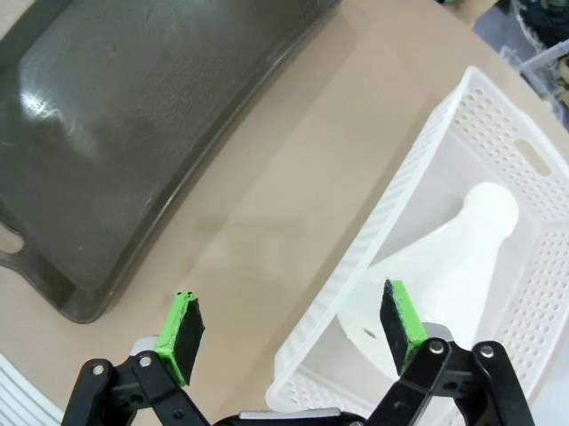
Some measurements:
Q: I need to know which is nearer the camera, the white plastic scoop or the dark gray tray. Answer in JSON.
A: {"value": "white plastic scoop"}
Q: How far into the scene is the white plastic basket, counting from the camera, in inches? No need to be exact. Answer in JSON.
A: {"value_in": 10}
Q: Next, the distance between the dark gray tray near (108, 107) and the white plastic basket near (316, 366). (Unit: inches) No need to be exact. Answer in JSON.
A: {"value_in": 11}
